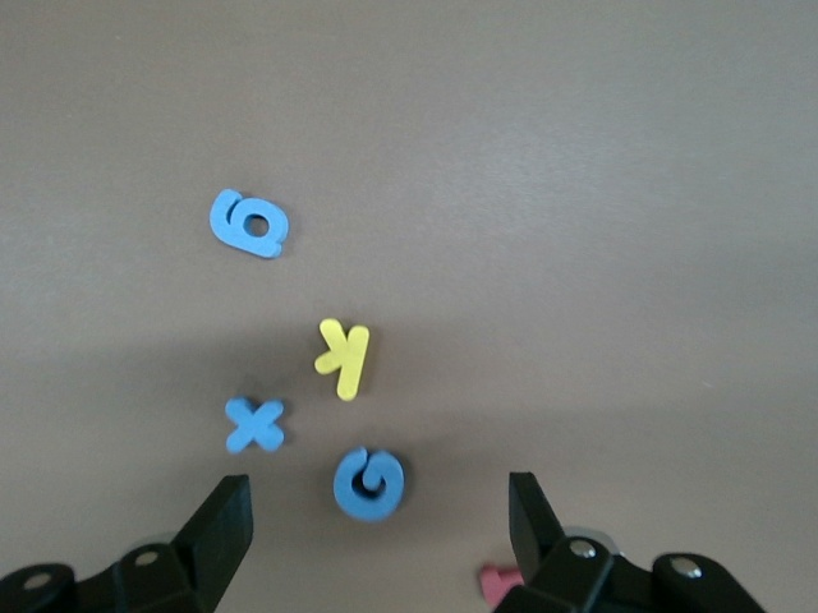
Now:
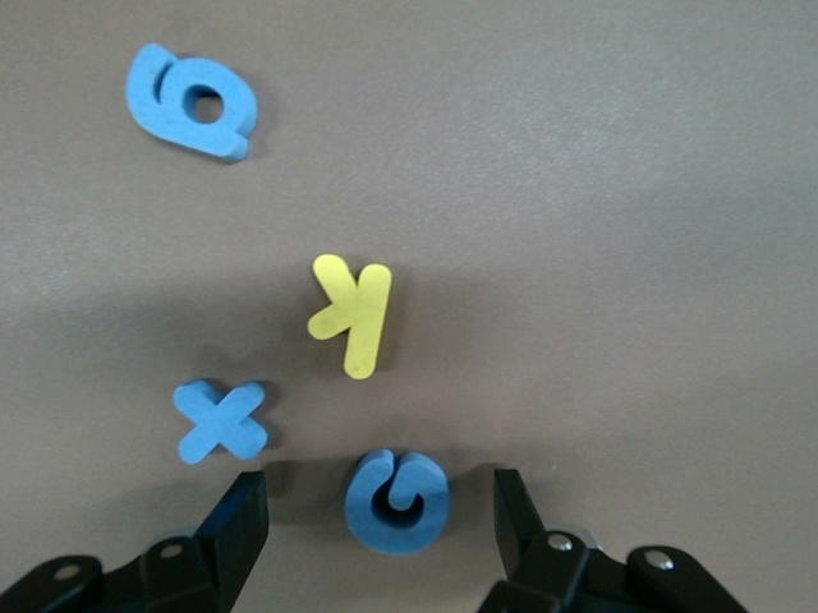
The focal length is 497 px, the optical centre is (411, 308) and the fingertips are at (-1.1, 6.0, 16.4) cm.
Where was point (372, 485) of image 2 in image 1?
[351, 472]
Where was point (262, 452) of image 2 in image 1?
[281, 447]
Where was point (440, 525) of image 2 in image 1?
[397, 500]
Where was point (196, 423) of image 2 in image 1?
[238, 426]
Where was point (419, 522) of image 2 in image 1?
[383, 498]
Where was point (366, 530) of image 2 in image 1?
[347, 502]
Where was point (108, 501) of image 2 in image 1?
[175, 477]
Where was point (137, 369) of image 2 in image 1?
[201, 389]
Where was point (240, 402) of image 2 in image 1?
[269, 413]
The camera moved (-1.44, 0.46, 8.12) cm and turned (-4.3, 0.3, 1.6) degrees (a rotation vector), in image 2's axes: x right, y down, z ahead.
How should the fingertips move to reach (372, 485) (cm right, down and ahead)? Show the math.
In image 1: (351, 472)
Lens distortion: small
Corrected for the turn = (351, 472) rotated by (4.3, -0.3, -1.6) degrees = (354, 433)
Disparity in y = 433 - 485 = -52 px
Pixels from centre = 433 - 308 = 125 px
Depth = (focal length * move down - pixels from centre * move ahead) / disparity = (497 * 0.46 - 125 * 8.12) / (-52) = (228.62 - 1015) / (-52) = -786.38 / (-52) = 15.1 cm
Right of the camera = (x - centre x) * depth / focal length = (372 - 411) * 15.1 / 497 = -1.2 cm
Down from the camera = (y - centre y) * depth / focal length = (485 - 308) * 15.1 / 497 = 5.4 cm
Offset = (right, down, depth) - fingertips = (-1.2, 5.4, 15.1) - (-1.1, 6.0, 16.4) = (-0.1, -0.6, -1.3) cm
Between the fingers? yes
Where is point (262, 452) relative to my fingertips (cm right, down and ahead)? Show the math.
In image 1: (281, 447)
Lens distortion: small
Corrected for the turn = (281, 447) rotated by (4.3, -0.3, -1.6) degrees = (284, 411)
Disparity in y = 411 - 452 = -41 px
Pixels from centre = 411 - 308 = 103 px
Depth = (focal length * move down - pixels from centre * move ahead) / disparity = (497 * 0.46 - 103 * 8.12) / (-41) = (228.62 - 836.36) / (-41) = -607.74 / (-41) = 14.8 cm
Right of the camera = (x - centre x) * depth / focal length = (262 - 411) * 14.8 / 497 = -4.4 cm
Down from the camera = (y - centre y) * depth / focal length = (452 - 308) * 14.8 / 497 = 4.3 cm
Offset = (right, down, depth) - fingertips = (-4.4, 4.3, 14.8) - (-1.1, 6.0, 16.4) = (-3.3, -1.7, -1.6) cm
Between the fingers? no
